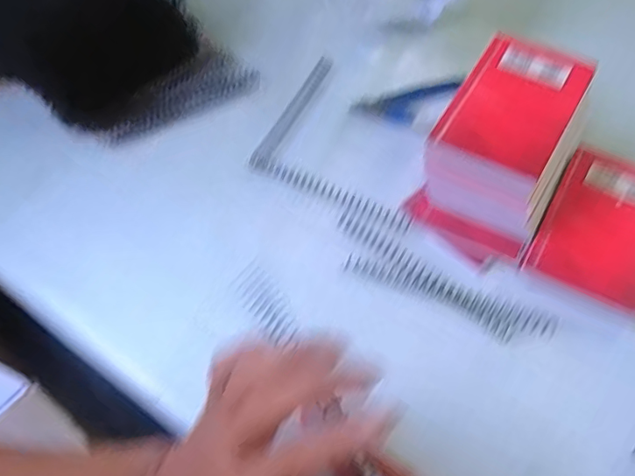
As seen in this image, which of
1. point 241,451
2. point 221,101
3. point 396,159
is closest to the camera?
point 241,451

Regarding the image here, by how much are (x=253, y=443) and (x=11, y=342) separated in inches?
23.16

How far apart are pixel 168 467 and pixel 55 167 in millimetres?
317

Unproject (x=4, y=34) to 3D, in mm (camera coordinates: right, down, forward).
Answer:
(-301, -196, 539)

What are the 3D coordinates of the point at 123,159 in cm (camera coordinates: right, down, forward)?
(-17.6, -7.1, 50.1)

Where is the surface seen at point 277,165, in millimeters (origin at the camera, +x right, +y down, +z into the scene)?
(-34, -62, 470)

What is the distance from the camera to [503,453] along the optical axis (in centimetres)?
33.4

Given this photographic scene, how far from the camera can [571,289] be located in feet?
1.225

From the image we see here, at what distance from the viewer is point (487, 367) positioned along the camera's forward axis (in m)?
0.362

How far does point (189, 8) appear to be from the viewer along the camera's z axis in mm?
552

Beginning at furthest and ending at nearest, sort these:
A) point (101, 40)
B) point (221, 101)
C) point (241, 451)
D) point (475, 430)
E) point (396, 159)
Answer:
1. point (101, 40)
2. point (221, 101)
3. point (396, 159)
4. point (475, 430)
5. point (241, 451)

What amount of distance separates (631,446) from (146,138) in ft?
1.470

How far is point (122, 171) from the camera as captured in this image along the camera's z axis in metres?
0.498

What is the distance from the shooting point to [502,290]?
1.254 ft

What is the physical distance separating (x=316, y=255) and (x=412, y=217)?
0.263ft

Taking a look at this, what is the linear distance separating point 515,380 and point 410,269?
4.12 inches

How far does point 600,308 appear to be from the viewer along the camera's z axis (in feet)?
1.195

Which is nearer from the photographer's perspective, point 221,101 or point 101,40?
point 221,101

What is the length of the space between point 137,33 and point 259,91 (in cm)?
16.1

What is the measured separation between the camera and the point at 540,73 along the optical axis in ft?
1.326

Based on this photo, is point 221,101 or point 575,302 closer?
point 575,302

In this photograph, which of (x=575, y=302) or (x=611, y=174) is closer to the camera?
(x=575, y=302)

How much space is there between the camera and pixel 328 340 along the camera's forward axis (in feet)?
0.813
